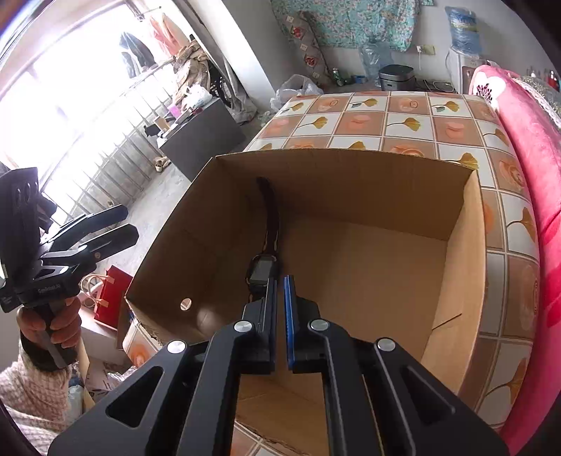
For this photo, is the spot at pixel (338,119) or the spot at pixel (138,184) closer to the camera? spot at pixel (338,119)
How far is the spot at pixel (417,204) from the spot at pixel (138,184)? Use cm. 262.2
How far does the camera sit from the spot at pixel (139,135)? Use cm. 190.5
